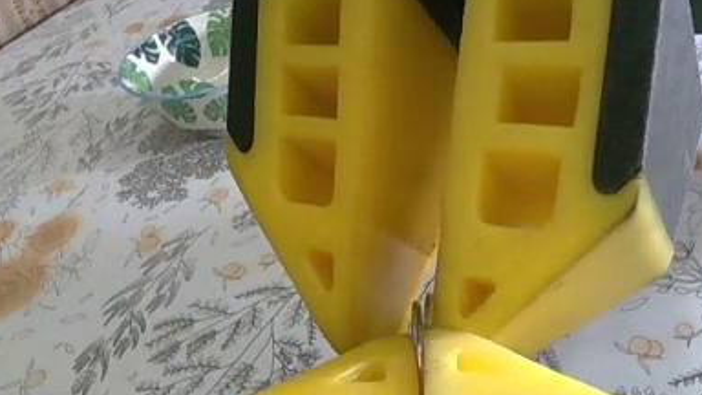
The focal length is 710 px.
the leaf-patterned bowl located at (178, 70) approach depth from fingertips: 39.5 centimeters
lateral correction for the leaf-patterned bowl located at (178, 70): left
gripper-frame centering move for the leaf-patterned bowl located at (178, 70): left: 16.8 centimeters; down: 12.5 centimeters
